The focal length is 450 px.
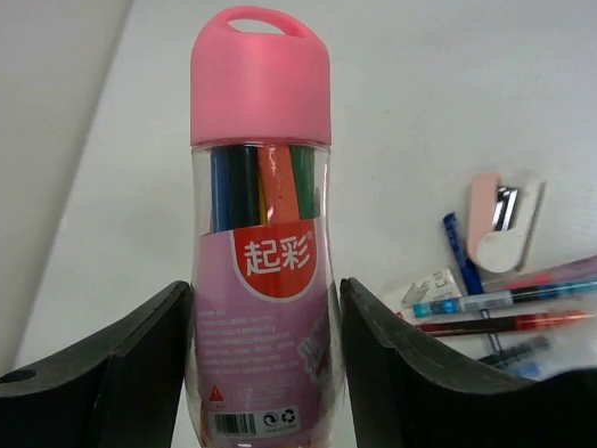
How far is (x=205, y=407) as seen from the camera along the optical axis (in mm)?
119

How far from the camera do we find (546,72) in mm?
300

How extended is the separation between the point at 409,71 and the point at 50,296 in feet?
1.52

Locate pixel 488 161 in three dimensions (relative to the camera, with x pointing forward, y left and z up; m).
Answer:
(0.306, -0.127, 0.042)

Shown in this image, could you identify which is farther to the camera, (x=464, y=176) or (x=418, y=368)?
(x=464, y=176)

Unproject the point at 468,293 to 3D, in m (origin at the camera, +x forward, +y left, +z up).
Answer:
(0.289, -0.108, -0.044)

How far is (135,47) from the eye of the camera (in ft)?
1.74

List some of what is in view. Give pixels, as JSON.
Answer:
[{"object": "clear marker bottle", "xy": [262, 296]}]

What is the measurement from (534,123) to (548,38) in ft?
0.20

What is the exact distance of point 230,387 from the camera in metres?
0.11

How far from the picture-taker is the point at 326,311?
125 millimetres

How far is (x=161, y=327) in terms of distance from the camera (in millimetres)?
110

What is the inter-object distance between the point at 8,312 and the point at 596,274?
635 mm

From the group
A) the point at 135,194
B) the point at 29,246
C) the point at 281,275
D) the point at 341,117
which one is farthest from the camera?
the point at 29,246

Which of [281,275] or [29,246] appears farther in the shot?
[29,246]

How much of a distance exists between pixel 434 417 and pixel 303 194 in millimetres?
69

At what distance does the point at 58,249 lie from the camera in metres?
0.53

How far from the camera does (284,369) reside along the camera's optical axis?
0.11 m
